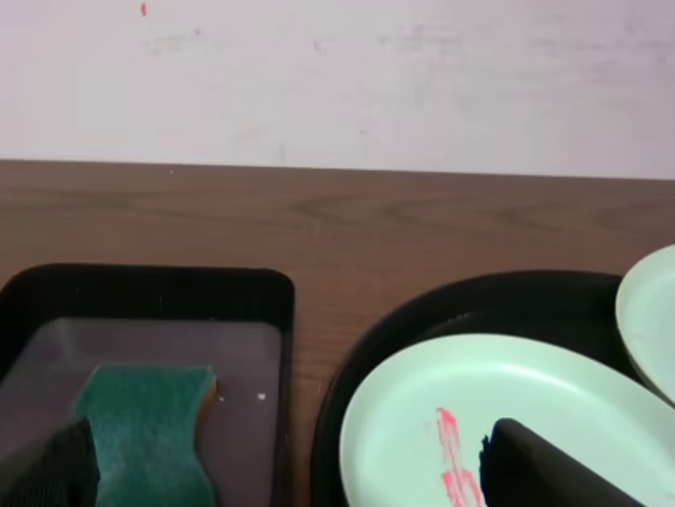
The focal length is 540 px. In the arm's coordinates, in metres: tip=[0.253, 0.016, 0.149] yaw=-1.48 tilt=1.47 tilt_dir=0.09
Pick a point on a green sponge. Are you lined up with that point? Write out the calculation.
Green sponge: pixel (142, 402)
Going straight down, the gripper lands: below the image
Gap right in the image ~ -0.074 m
Gap up in the image ~ 0.133 m
Image right, in the arm's axes = (cos(yaw), sin(yaw)) = (cos(-1.48), sin(-1.48)) = (0.091, -0.996)
Image up, in the arm's axes = (-sin(yaw), cos(yaw)) = (0.996, 0.091)
Move = gap right * image right + gap up * image up = -0.074 * (0.091, -0.996) + 0.133 * (0.996, 0.091) = (0.126, 0.086) m
Target = tip + move = (0.253, 0.016) + (0.126, 0.086) = (0.379, 0.102) m
Length of the move = sqrt(0.126**2 + 0.086**2) = 0.153 m
Lined up (within 0.02 m)? 0.153 >= 0.02, so no
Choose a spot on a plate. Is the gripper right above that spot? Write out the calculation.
Plate: pixel (457, 382)
Going straight down, the gripper lands: below the image
Gap right in the image ~ 0.103 m
Gap up in the image ~ 0.168 m
Image right, in the arm's axes = (cos(yaw), sin(yaw)) = (cos(-1.48), sin(-1.48)) = (0.091, -0.996)
Image up, in the arm's axes = (-sin(yaw), cos(yaw)) = (0.996, 0.091)
Move = gap right * image right + gap up * image up = 0.103 * (0.091, -0.996) + 0.168 * (0.996, 0.091) = (0.177, -0.087) m
Target = tip + move = (0.253, 0.016) + (0.177, -0.087) = (0.430, -0.071) m
Length of the move = sqrt(0.177**2 + (-0.087)**2) = 0.197 m
Lined up (within 0.02 m)? 0.197 >= 0.02, so no
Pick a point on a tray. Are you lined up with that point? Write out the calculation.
Tray: pixel (548, 306)
Going straight down, the gripper lands: below the image
Gap right in the image ~ 0.192 m
Gap up in the image ~ 0.250 m
Image right, in the arm's axes = (cos(yaw), sin(yaw)) = (cos(-1.48), sin(-1.48)) = (0.091, -0.996)
Image up, in the arm's axes = (-sin(yaw), cos(yaw)) = (0.996, 0.091)
Move = gap right * image right + gap up * image up = 0.192 * (0.091, -0.996) + 0.250 * (0.996, 0.091) = (0.266, -0.168) m
Target = tip + move = (0.253, 0.016) + (0.266, -0.168) = (0.519, -0.152) m
Length of the move = sqrt(0.266**2 + (-0.168)**2) = 0.315 m
Lined up (within 0.02 m)? 0.315 >= 0.02, so no
